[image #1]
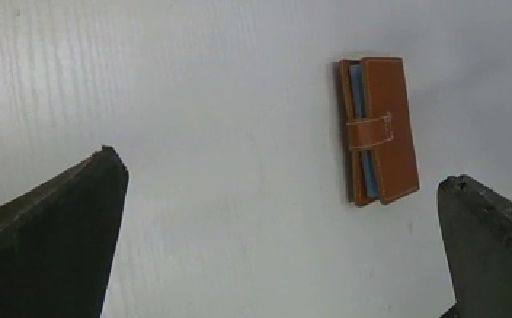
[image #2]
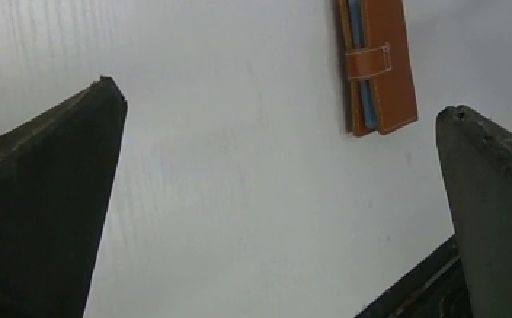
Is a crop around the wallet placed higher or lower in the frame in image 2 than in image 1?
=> Higher
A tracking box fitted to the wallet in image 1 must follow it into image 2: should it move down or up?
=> Up
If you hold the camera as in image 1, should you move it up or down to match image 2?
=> Down
